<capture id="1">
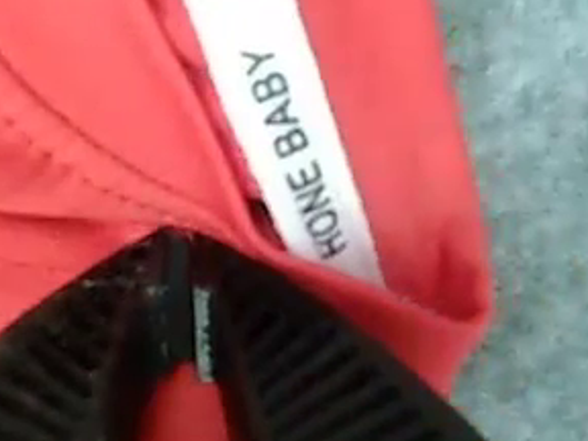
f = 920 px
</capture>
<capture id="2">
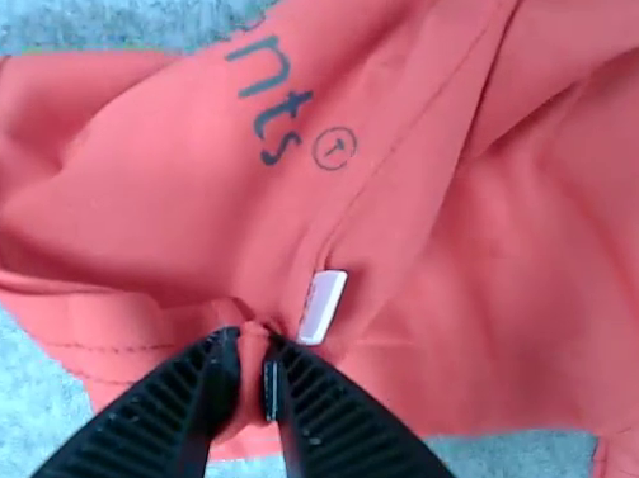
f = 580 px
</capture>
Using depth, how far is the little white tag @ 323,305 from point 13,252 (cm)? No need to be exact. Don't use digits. nine centimetres
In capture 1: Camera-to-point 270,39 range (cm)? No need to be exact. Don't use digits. eleven centimetres
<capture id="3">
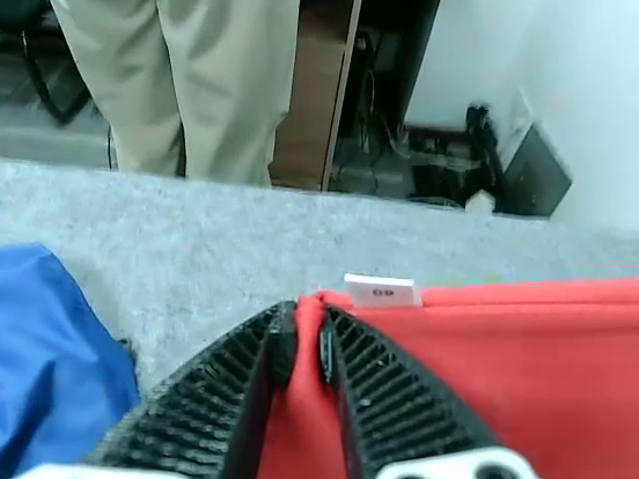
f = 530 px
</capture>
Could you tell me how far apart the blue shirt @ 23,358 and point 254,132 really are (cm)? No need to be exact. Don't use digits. fifty-two centimetres
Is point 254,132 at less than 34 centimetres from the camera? no
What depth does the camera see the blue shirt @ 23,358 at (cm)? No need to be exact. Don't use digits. thirty-six centimetres
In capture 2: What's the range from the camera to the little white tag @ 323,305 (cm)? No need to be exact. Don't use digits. sixteen centimetres
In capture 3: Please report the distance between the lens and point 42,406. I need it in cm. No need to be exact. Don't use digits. thirty-five centimetres
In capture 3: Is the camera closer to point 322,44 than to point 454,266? no
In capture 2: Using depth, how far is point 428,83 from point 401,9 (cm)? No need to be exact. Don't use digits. two centimetres
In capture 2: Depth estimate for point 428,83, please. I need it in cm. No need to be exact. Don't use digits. fifteen centimetres
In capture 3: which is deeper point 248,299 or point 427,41 point 427,41
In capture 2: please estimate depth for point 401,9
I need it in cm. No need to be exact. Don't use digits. fourteen centimetres
